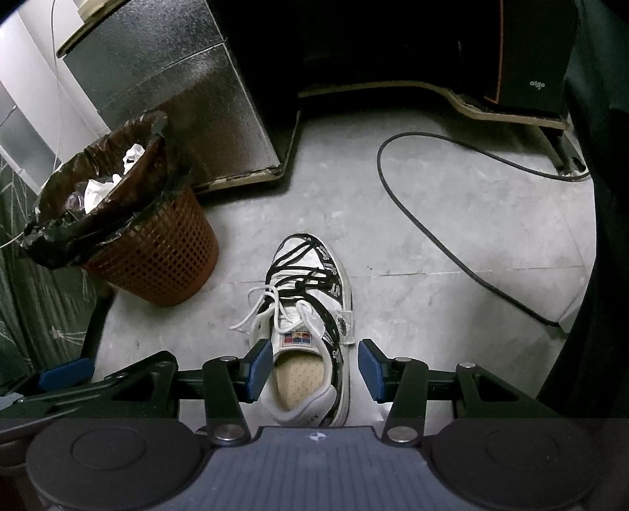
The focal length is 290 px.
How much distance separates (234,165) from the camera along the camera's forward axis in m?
0.511

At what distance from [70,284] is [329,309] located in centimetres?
49.9

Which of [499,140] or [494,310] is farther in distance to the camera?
[499,140]

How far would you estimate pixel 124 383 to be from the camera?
69 millimetres

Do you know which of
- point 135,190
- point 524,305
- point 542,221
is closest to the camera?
point 135,190

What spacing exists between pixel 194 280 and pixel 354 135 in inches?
18.77

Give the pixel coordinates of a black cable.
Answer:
[419, 225]

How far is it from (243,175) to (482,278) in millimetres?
460

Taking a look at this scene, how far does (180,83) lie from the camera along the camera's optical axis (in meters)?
0.347

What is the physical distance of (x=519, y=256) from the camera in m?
0.387

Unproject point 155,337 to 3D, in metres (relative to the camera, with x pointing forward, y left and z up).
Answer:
(0.479, 0.298, -0.107)

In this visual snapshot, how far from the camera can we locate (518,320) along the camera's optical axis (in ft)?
1.130

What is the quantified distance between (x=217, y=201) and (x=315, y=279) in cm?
36.5

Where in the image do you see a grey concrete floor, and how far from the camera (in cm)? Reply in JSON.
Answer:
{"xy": [452, 236], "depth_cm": 43.6}

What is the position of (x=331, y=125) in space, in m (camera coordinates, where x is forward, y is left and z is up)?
(0.665, -0.043, 0.392)

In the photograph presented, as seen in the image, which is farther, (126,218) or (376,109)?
(376,109)

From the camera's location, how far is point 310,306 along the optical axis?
33.2 centimetres

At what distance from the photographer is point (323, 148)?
62.1cm

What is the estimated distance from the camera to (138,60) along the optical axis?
293mm
